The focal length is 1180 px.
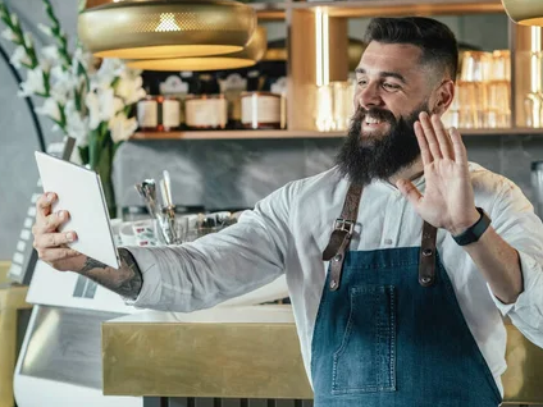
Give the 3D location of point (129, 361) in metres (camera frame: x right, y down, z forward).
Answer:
(-0.29, 0.32, 2.40)

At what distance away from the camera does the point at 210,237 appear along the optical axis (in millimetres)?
2226

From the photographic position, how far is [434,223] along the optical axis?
5.96ft

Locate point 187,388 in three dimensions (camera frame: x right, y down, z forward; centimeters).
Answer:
(-17, 37, 238)

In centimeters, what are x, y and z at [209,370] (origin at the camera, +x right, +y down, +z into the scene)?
(-12, 34, 237)

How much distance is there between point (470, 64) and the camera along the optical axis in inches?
163

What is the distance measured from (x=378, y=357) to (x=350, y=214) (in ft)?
0.89

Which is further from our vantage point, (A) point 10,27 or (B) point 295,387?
(A) point 10,27

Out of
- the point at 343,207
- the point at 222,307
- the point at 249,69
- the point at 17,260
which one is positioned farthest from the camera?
the point at 249,69

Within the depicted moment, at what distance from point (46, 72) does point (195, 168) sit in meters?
0.85

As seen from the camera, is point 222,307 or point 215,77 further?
point 215,77

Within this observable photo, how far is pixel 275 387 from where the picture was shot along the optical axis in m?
2.34

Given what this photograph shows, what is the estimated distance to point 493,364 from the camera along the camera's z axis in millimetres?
2038

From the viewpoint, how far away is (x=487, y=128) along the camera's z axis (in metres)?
4.16

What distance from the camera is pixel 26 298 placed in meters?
3.31

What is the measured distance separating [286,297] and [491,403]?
38.1 inches

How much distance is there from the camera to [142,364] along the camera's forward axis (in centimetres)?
240

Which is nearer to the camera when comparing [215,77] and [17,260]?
[17,260]

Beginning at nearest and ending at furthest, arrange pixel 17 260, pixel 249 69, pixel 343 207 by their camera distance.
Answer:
pixel 343 207
pixel 17 260
pixel 249 69

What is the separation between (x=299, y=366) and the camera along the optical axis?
7.64 ft

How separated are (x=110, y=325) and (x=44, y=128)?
2.57 meters

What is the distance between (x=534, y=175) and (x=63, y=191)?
274 cm

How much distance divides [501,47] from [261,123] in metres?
0.93
